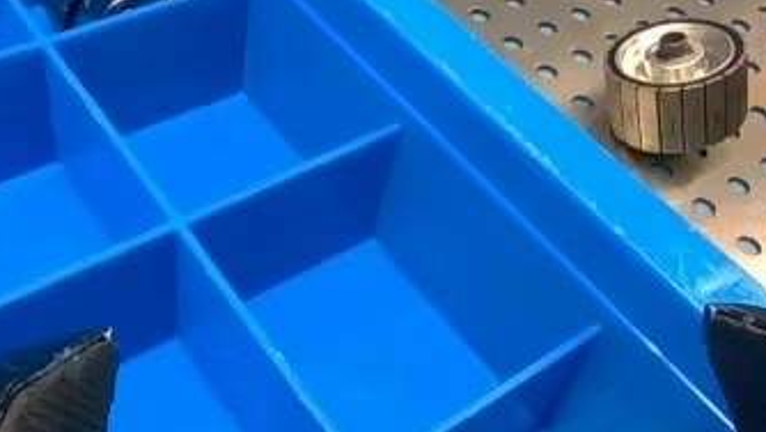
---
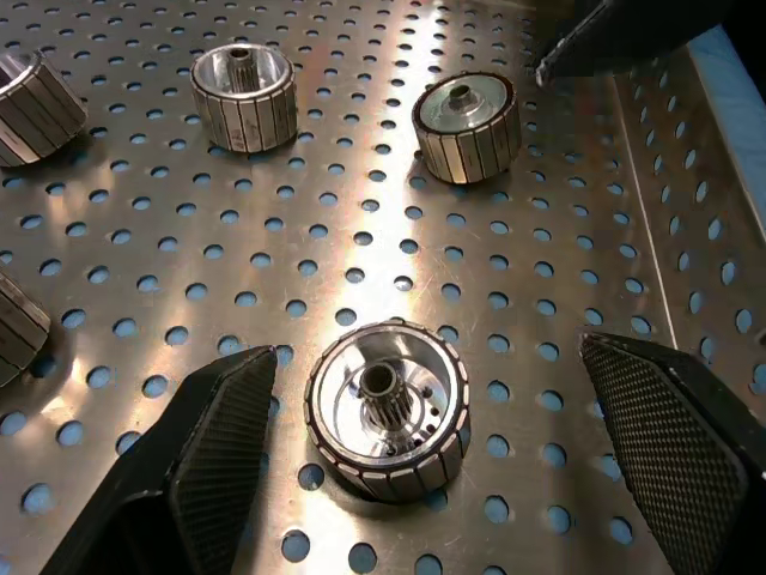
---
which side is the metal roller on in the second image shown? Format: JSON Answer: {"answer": "left"}
